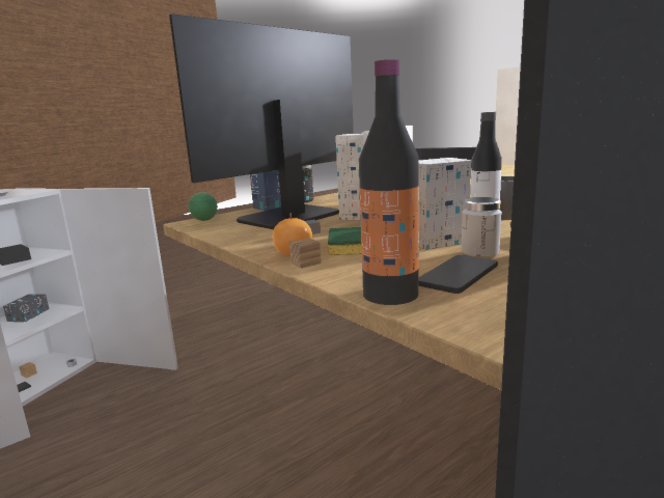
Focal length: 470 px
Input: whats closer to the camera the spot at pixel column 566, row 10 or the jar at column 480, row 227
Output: the spot at pixel column 566, row 10
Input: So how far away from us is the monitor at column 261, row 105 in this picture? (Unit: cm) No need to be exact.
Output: 105cm
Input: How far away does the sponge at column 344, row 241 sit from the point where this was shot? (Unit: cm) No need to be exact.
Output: 83cm
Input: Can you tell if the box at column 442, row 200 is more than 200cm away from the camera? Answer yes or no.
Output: no
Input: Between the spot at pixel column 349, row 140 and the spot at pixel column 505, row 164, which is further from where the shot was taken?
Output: the spot at pixel column 505, row 164
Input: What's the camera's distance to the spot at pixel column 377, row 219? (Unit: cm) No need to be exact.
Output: 58cm
